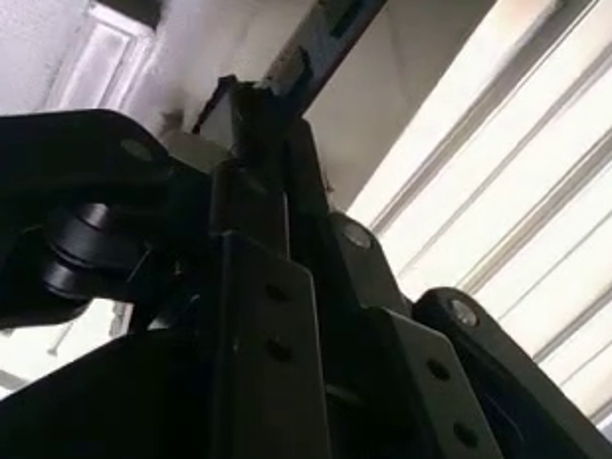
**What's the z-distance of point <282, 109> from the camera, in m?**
0.146m

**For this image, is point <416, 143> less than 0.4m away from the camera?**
yes

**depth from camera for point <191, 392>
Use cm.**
8.0cm

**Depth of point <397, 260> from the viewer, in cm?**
24.9cm

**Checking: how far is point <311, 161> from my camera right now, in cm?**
14.1cm

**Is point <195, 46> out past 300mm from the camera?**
no

